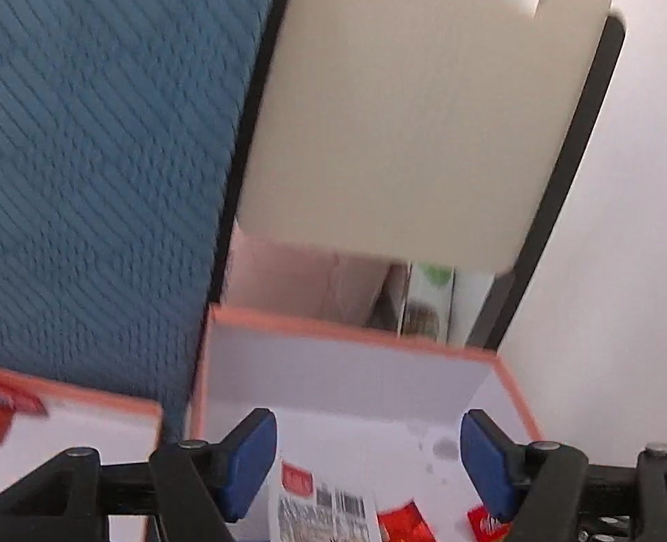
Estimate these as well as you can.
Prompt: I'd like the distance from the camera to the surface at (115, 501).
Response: It's roughly 8.8 centimetres from the lens.

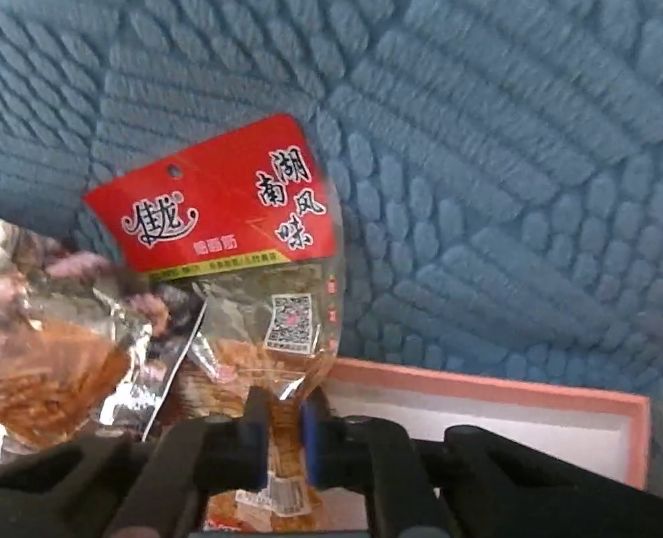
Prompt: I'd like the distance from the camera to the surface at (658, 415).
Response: It's roughly 15.0 centimetres from the lens.

